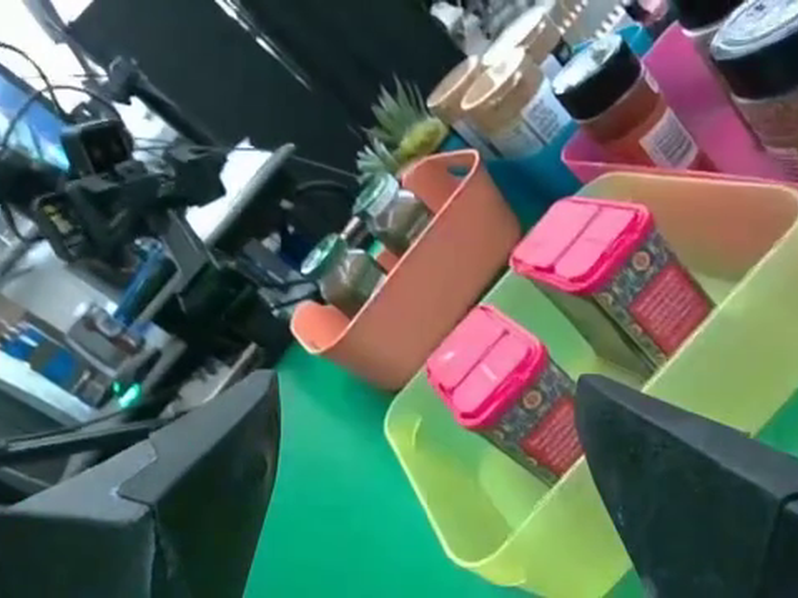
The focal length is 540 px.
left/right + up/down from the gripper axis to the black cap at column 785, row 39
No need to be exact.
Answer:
Right: 0.13 m / up: 0.08 m
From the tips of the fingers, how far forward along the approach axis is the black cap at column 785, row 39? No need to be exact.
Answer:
0.12 m
